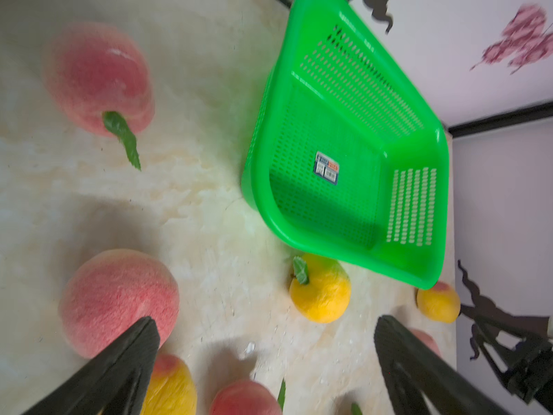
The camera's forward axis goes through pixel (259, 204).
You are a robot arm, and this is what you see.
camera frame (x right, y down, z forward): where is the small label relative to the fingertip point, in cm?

9.9, -9.8, 26.4

